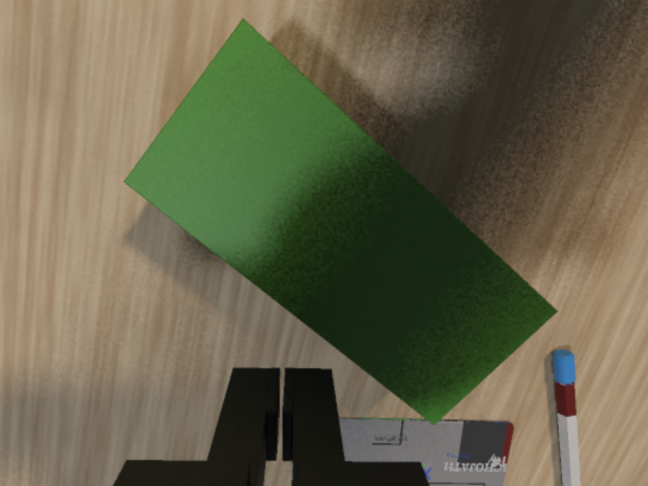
How far left/right, up/down and in/out from the fingertips is the card at (447, 459), in cm? Reply in plain English. -> Should be 6.3 centimetres to the right, 6.4 centimetres down and 5.0 centimetres forward.
distance gripper fingertips→the pencil at (568, 448), in cm? Reply in plain English. -> It's 12.7 centimetres.
How far is the block at (335, 229) displaced vertically from the end effector's aim, in the end effector frame, in cm? Reply in plain English. -> Estimate: 3.7 centimetres up.
what sideways move puts the gripper in line with the block at (335, 229), in cm? Reply in plain English. -> 1.3 centimetres to the right to line up with the block at (335, 229).
Before grasping the surface at (628, 50), what lateral and vertical alignment move is needed, in cm? Reply in plain English. -> 10.4 centimetres to the right and 8.4 centimetres up in the gripper's own frame.
Robot, how far forward along the gripper's pointing direction is the block at (335, 229) from your fingertips, in cm? Reply in plain English. -> 1.4 centimetres more.
